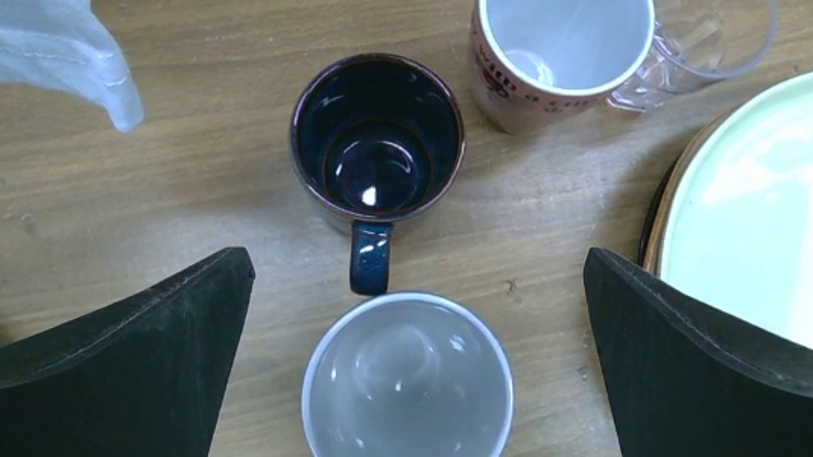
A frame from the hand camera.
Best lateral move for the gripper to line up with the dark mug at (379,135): left.
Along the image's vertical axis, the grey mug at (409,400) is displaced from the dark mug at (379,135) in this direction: down.
